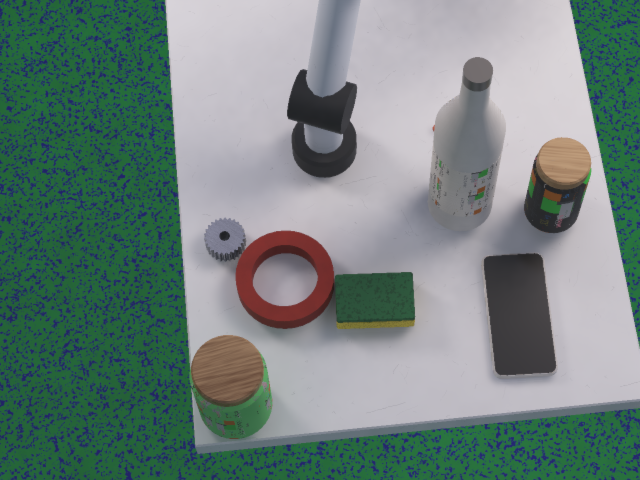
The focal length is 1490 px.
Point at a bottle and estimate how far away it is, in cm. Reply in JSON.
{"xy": [466, 152], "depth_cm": 156.8}
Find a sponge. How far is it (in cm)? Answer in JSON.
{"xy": [374, 300], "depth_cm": 167.9}
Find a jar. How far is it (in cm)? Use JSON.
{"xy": [557, 185], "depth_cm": 162.6}
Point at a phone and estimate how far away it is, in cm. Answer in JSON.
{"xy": [519, 316], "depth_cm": 168.6}
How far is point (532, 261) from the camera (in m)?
1.71
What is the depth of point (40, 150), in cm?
284.3
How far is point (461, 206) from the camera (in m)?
1.68
